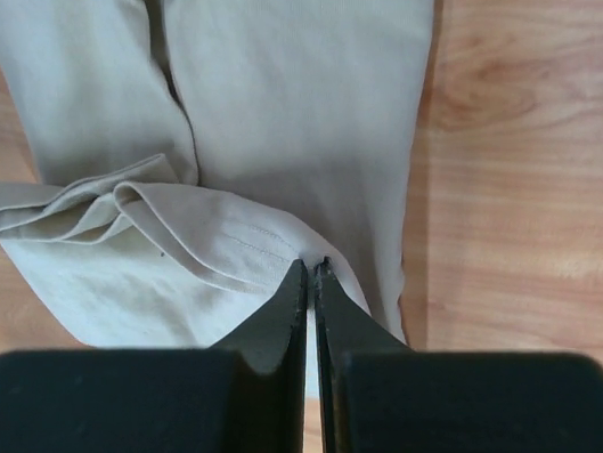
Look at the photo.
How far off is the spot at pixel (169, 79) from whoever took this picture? 0.194 m
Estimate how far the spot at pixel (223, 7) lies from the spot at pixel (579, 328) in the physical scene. 0.201 m
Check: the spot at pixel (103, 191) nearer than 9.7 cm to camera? No
